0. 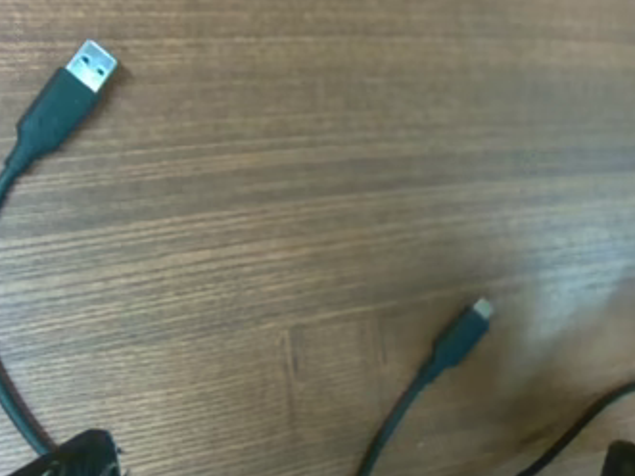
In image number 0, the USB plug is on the left.
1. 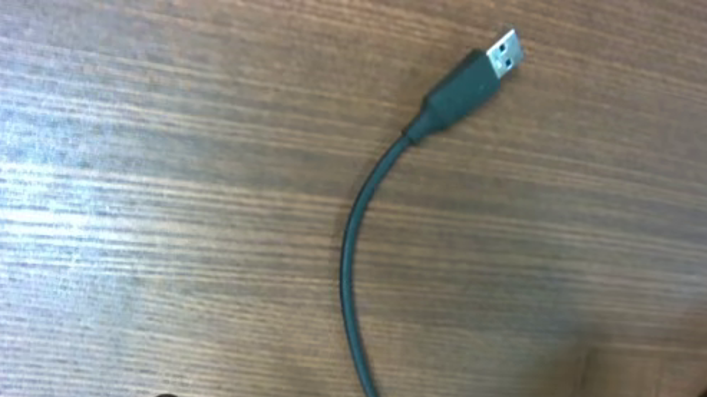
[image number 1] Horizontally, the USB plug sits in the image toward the right.
